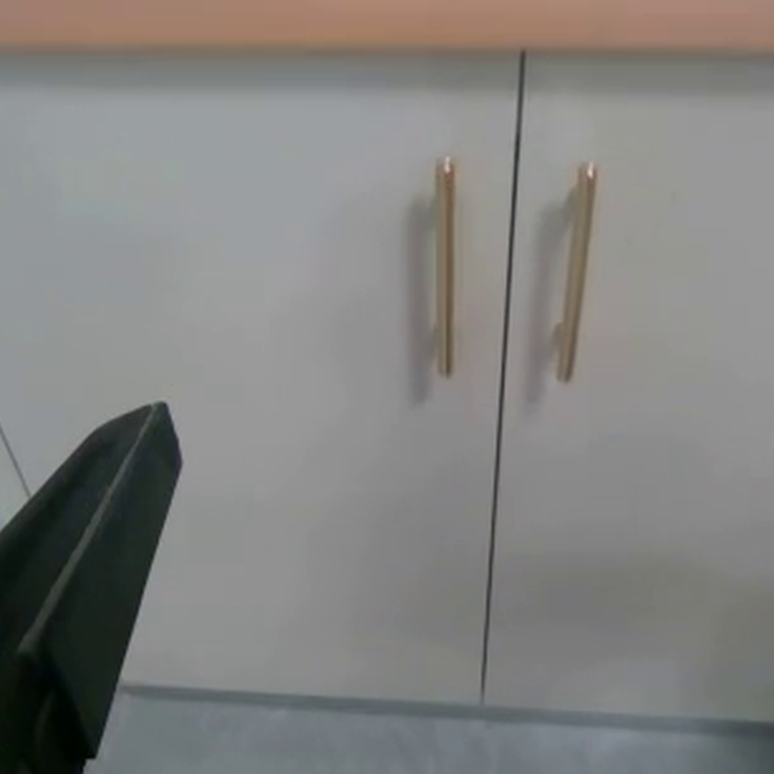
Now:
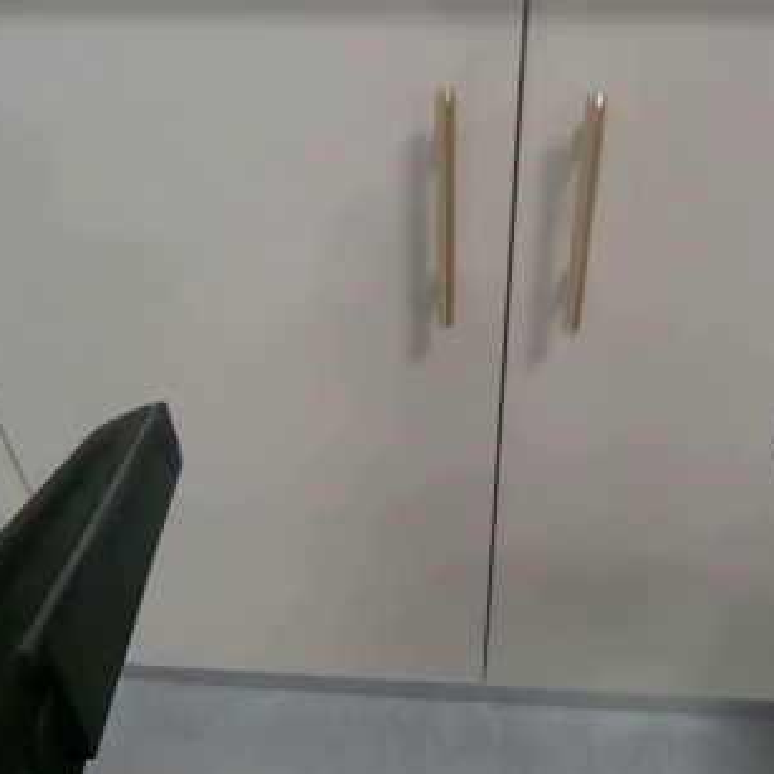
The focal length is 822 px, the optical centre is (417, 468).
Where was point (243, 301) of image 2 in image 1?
[250, 347]
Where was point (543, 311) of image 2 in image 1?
[538, 357]
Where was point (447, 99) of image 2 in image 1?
[446, 170]
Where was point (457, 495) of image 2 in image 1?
[456, 527]
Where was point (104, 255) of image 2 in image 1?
[116, 304]
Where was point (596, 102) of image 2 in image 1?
[587, 171]
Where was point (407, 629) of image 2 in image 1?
[407, 652]
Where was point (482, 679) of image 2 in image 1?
[481, 698]
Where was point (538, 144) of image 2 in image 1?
[533, 205]
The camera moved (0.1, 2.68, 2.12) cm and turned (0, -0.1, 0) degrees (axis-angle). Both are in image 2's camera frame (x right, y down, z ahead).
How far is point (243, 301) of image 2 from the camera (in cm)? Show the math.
Same point in image 1: (250, 347)
Lens distortion: small
With the camera's turn undone = (250, 347) rotated by (0, 0.1, 0) degrees = (251, 347)
Disparity in y = 347 - 301 = 46 px
Pixels from centre = 347 - 468 = -121 px
Depth = (focal length * move down - pixels from centre * move ahead) / disparity = (822 * 2.68 - (-121) * 2.12) / 46 = (2202.96 - (-256.52)) / 46 = 2459.48 / 46 = 53.5 cm
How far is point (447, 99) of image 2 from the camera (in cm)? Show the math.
Same point in image 1: (446, 170)
Lens distortion: small
With the camera's turn undone = (446, 170) rotated by (0, 0.1, 0) degrees = (447, 170)
Disparity in y = 170 - 99 = 71 px
Pixels from centre = 170 - 468 = -298 px
Depth = (focal length * move down - pixels from centre * move ahead) / disparity = (822 * 2.68 - (-298) * 2.12) / 71 = (2202.96 - (-631.76)) / 71 = 2834.72 / 71 = 39.9 cm
